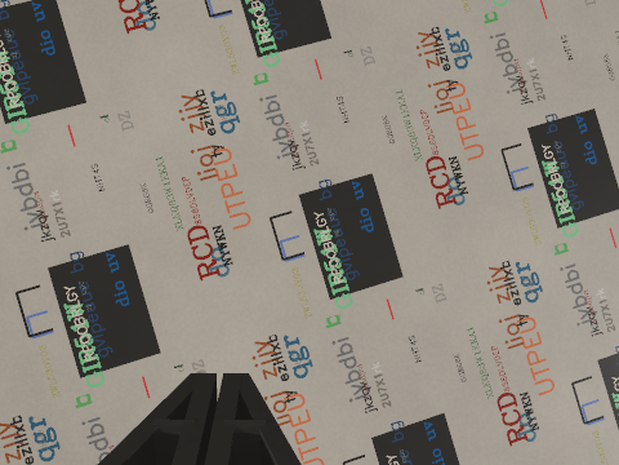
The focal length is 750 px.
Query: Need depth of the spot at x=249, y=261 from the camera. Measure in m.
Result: 0.195 m.
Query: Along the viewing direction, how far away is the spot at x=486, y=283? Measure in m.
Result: 0.205 m.
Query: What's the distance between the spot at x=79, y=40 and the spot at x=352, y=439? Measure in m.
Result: 0.126 m.
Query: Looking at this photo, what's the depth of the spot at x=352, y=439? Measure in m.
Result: 0.197 m.
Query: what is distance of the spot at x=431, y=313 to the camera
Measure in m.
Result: 0.202 m.
